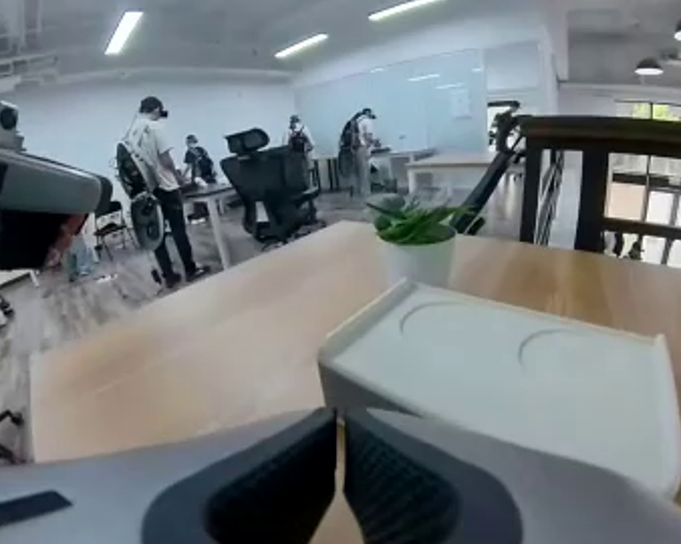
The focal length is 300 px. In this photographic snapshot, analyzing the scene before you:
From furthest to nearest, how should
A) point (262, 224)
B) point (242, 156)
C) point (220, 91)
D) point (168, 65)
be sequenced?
point (220, 91)
point (168, 65)
point (262, 224)
point (242, 156)

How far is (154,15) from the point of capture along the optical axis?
3.237 meters

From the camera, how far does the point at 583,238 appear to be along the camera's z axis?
0.637 meters

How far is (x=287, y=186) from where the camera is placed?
228.5 cm

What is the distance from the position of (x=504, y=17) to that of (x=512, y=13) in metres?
0.131

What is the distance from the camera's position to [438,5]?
3589 mm

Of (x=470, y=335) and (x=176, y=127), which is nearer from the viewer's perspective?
(x=470, y=335)

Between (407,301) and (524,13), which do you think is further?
(524,13)

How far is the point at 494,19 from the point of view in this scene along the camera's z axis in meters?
3.325

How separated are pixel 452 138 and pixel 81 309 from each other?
5.371 meters

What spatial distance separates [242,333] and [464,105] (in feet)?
16.530

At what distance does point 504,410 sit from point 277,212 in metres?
2.322

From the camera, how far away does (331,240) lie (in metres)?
0.754

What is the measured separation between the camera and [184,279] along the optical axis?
280.4 cm

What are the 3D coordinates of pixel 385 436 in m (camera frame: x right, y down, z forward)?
(0.013, 0.049, 0.084)

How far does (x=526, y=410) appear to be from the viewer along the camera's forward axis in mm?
164

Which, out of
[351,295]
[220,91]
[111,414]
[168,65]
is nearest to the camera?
[111,414]

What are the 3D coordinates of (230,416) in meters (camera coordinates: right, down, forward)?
(-0.109, 0.145, 0.280)

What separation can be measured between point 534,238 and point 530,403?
707 mm

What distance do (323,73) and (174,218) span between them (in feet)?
14.537

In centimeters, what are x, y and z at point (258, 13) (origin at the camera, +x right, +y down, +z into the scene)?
(-130.7, -414.9, 386.6)

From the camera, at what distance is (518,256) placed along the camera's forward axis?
53.6 cm

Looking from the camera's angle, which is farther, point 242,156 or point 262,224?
point 262,224
